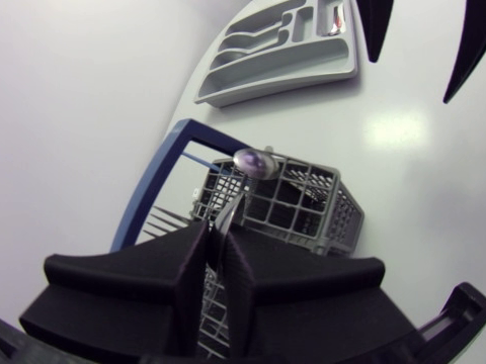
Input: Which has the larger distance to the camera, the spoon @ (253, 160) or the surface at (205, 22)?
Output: the surface at (205, 22)
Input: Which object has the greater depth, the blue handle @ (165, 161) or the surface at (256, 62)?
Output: the surface at (256, 62)
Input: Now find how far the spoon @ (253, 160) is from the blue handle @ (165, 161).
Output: approximately 6.0 centimeters
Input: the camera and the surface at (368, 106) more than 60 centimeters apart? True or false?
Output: false
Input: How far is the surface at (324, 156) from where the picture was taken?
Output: approximately 30.1 centimeters
